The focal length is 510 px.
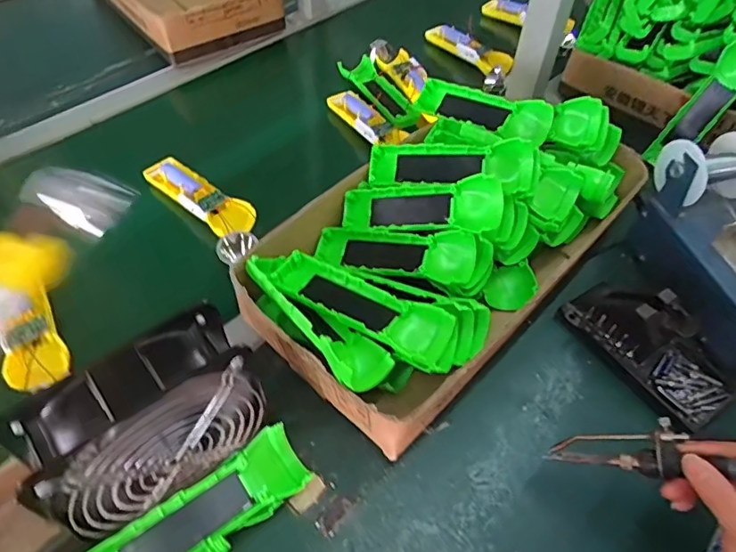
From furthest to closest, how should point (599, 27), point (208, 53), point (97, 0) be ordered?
1. point (97, 0)
2. point (208, 53)
3. point (599, 27)

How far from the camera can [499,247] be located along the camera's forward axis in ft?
1.628

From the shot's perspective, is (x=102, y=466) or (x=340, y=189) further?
(x=340, y=189)

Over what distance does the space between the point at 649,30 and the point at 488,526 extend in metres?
0.654

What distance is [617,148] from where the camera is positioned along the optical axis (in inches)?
22.21

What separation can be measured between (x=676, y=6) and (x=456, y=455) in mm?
630

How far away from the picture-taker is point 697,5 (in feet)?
2.095

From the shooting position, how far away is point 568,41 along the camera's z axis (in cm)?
85.5

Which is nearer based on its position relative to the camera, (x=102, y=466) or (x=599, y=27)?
(x=102, y=466)

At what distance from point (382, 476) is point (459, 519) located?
69 millimetres

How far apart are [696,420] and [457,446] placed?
0.713 ft

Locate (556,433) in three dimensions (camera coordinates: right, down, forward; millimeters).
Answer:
(166, 139, 453)

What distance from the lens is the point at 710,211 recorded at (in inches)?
20.24

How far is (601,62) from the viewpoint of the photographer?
678 millimetres

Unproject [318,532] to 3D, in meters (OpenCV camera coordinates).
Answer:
(-0.039, 0.201, 0.401)

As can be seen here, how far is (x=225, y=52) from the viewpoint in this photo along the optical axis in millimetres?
837

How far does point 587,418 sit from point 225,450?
31.7cm

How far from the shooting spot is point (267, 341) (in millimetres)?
491

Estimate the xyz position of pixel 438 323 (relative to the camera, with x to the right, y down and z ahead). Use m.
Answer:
(0.057, 0.038, 0.414)

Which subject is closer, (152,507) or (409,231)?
(152,507)

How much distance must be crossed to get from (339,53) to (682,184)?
77.5cm

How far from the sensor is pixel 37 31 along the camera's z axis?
0.988 m

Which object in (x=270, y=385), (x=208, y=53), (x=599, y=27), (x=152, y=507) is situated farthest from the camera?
(x=208, y=53)
